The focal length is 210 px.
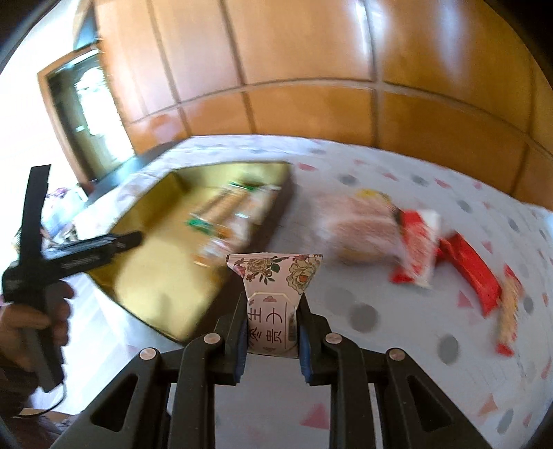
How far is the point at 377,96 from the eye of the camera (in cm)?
34.2

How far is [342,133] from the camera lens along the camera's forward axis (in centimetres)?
46.2

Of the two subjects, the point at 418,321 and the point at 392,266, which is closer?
the point at 418,321

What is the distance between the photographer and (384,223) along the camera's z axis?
0.615 feet

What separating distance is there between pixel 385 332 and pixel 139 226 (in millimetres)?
423

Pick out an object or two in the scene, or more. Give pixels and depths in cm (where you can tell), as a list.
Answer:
- long peanut bar (508, 311)
- red bar (474, 269)
- red-and-white packet (418, 245): 19.0 cm
- clear pastry bag (363, 228)
- box (152, 269): 27.4 cm
- floral snack packet (275, 283): 10.0 cm

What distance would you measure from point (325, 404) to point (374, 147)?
0.51 metres

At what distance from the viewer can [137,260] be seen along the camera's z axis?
0.966 ft

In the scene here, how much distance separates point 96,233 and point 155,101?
2.558 feet

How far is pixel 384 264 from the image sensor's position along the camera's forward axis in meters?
0.21

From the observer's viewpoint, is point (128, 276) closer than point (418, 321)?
No

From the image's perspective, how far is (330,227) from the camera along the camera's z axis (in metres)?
0.20

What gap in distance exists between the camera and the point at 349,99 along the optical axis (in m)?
0.39

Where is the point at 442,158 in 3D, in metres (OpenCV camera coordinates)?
(0.382, -0.186, 0.335)

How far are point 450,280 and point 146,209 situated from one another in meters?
0.50

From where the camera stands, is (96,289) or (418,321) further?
(96,289)

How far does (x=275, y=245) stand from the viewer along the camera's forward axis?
0.26m

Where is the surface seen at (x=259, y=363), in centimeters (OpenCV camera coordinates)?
(-1.2, 10.8, 16.6)
